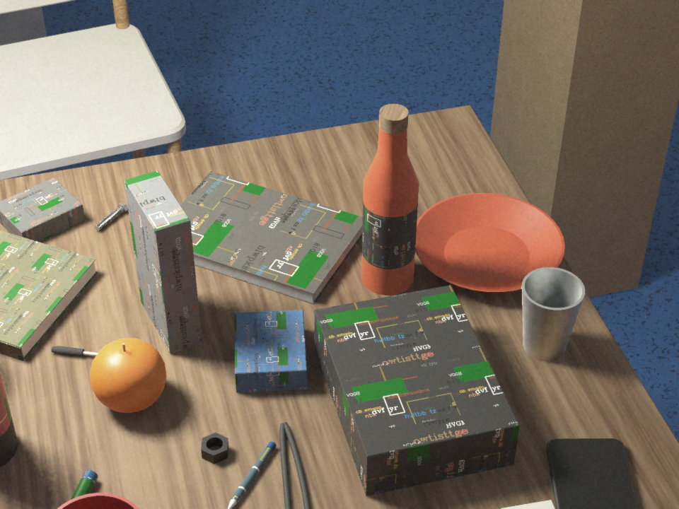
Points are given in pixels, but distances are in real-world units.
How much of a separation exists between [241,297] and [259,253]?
0.061m

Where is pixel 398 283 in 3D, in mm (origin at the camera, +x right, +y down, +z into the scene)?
(66, 33, 1428)

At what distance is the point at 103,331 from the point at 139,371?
14.6 cm

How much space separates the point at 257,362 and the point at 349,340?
0.100m

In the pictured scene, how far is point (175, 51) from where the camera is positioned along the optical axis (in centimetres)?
343.0

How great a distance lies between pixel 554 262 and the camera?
4.746 feet

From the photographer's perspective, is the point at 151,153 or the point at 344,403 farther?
the point at 151,153

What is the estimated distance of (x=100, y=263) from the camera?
1476 millimetres

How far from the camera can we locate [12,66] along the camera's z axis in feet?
8.329

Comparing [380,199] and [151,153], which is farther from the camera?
[151,153]

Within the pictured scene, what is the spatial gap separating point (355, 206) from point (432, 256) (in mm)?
140

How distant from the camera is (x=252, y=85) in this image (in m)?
3.307

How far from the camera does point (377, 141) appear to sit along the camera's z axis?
1.656m

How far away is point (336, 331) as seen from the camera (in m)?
1.309

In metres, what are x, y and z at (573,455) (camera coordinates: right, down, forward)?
(0.231, 0.199, 1.253)

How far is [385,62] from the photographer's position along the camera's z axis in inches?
133.54

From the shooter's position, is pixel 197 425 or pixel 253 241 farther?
pixel 253 241
